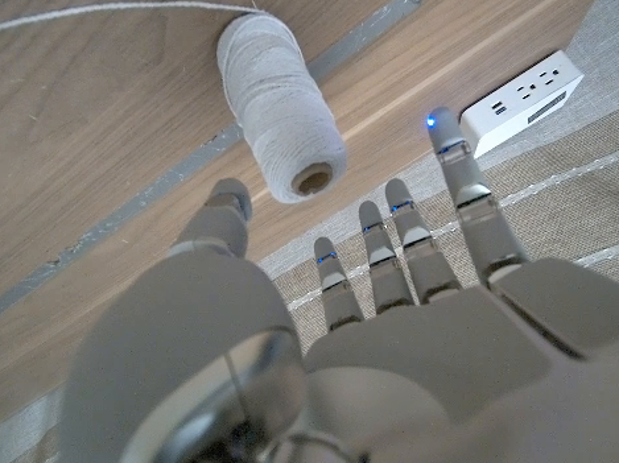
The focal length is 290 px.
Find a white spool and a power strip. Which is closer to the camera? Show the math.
White spool: at (273, 95), depth ≈ 15.1 cm
Power strip: at (532, 95), depth ≈ 36.8 cm
Comparison: 15.1 < 36.8
Answer: white spool
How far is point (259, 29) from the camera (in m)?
0.166
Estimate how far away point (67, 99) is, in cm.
16.9
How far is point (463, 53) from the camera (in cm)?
29.8
